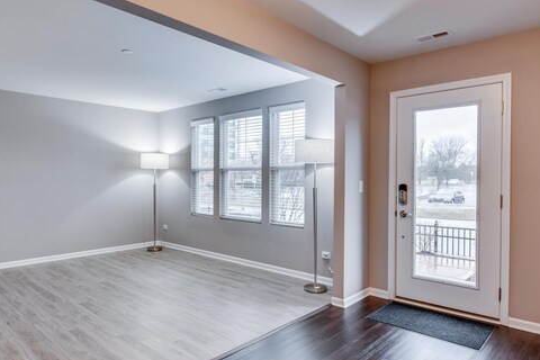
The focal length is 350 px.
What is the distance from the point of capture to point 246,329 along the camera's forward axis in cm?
310

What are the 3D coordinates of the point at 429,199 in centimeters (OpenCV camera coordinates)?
(157, 20, 352)

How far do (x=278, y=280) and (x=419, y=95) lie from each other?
8.97 ft

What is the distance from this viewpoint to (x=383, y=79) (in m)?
3.87

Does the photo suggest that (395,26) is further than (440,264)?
No

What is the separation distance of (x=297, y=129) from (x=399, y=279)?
88.1 inches

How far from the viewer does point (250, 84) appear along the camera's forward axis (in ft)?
15.9

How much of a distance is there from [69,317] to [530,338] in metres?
4.04

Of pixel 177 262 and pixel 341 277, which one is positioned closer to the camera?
pixel 341 277

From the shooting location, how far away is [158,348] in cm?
274

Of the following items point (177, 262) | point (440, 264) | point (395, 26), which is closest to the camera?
point (395, 26)

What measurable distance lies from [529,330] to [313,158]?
8.27 feet

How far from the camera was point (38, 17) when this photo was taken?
2794mm

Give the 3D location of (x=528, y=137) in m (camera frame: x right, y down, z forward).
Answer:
(2.19, -0.36, 3.03)

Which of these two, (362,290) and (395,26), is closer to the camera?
(395,26)

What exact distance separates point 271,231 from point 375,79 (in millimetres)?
2391

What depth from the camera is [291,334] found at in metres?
2.98

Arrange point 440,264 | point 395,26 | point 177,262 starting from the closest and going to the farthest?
point 395,26 < point 440,264 < point 177,262

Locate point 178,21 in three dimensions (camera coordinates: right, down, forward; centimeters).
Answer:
(-54, -94, 212)

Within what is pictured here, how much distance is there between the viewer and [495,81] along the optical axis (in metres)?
3.15

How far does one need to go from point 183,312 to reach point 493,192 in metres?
3.09

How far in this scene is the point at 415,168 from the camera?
3.60 m

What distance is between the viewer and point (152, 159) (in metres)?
6.27
